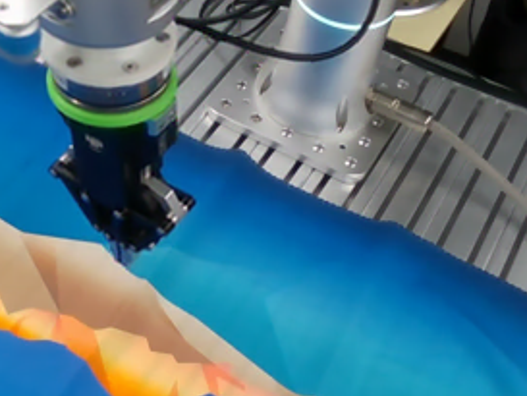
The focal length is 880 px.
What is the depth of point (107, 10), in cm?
50.3
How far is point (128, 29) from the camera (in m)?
0.517
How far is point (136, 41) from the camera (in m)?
0.525
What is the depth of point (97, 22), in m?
0.509
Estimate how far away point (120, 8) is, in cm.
50.4
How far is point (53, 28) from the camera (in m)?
0.524
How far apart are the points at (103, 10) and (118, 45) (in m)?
0.026
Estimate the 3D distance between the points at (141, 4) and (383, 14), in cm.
58.7
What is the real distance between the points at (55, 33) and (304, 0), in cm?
57.8
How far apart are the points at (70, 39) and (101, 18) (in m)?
0.027
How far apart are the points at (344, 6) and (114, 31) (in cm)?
55.6
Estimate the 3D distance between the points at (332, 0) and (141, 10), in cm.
54.8
